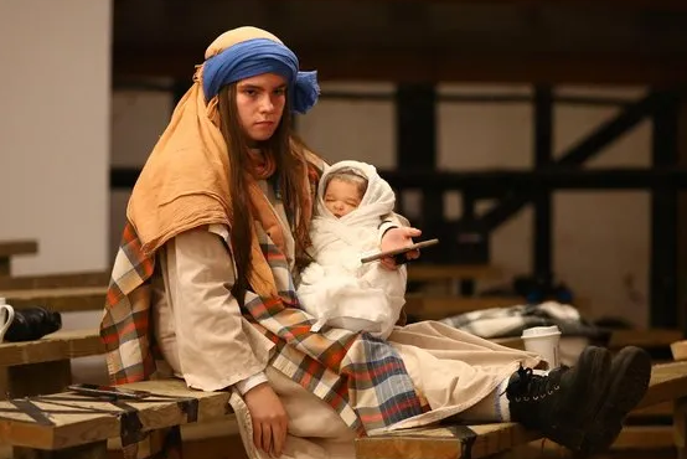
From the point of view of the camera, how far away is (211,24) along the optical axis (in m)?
12.6

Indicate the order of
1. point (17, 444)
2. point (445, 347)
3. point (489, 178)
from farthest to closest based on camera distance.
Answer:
point (489, 178) → point (445, 347) → point (17, 444)

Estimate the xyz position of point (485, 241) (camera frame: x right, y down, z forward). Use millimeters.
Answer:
(765, 63, 12382)

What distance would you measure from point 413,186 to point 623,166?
61.0 inches

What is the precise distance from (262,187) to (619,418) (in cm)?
104

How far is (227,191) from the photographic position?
4.92 metres

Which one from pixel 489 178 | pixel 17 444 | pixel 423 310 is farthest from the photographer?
pixel 489 178

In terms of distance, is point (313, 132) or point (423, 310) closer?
point (423, 310)

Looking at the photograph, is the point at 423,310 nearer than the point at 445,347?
No

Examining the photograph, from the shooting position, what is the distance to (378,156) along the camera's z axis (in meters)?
13.7

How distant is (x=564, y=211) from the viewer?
46.6 feet

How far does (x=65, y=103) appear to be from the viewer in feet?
30.3

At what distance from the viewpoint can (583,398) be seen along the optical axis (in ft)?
15.1

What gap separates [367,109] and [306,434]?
885cm

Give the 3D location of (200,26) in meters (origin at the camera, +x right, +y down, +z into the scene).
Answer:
(-0.79, -1.11, 12.61)

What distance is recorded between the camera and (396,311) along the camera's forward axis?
16.6 feet

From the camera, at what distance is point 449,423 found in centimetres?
481

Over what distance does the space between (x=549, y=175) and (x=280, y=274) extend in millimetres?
8185

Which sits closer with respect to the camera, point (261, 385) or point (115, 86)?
point (261, 385)

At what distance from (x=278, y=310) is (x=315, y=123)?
8.70m

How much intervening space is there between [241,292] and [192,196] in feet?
1.08

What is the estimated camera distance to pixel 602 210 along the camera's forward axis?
1421 cm

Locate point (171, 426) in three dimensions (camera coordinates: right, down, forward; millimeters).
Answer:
(-362, 414, 4837)
